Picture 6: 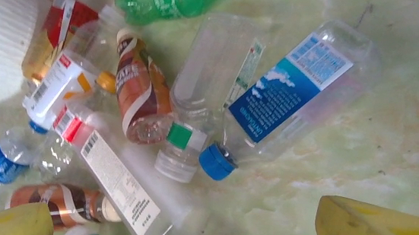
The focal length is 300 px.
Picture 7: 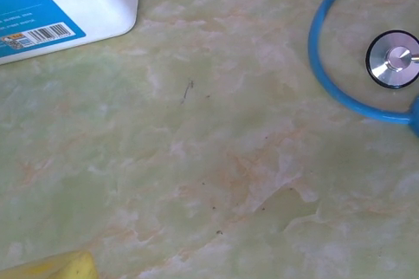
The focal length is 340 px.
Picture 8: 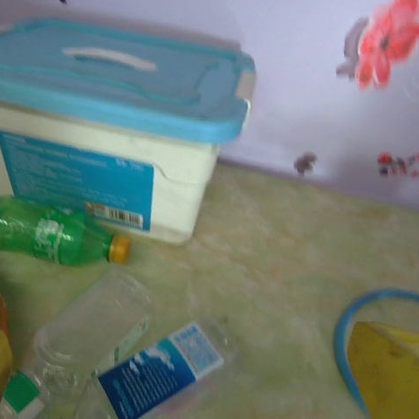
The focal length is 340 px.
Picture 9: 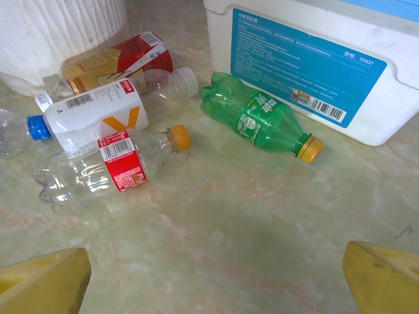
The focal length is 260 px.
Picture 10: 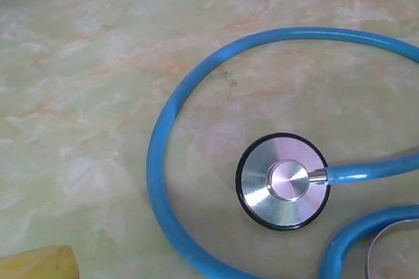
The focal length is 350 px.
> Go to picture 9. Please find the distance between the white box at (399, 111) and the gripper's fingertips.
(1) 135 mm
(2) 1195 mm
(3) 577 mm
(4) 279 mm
(4)
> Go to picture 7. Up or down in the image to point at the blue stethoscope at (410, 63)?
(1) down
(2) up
(2)
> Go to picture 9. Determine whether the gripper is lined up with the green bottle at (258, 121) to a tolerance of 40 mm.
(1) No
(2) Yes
(1)
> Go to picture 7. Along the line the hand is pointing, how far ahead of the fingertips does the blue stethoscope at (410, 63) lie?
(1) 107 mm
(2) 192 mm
(2)
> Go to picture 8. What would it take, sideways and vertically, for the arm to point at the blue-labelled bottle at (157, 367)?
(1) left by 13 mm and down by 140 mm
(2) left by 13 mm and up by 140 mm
(1)
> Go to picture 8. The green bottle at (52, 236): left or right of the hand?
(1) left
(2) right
(1)
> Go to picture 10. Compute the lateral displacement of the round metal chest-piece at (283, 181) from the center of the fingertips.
Right by 16 mm.
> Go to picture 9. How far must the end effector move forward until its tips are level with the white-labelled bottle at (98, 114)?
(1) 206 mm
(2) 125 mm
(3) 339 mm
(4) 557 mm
(1)
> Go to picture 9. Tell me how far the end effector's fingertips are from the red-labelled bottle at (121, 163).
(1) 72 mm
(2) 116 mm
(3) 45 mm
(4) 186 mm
(4)
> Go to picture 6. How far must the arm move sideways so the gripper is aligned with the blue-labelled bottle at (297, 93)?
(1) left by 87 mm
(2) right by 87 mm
(2)
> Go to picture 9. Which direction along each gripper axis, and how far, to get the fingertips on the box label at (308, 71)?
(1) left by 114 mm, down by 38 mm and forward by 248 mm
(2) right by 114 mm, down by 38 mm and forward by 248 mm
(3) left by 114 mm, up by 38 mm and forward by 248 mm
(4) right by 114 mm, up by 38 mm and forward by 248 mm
(4)
